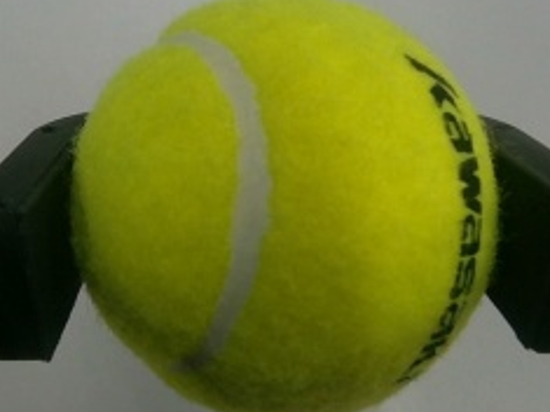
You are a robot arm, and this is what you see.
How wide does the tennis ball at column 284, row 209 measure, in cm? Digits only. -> 6
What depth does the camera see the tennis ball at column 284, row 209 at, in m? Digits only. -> 0.06
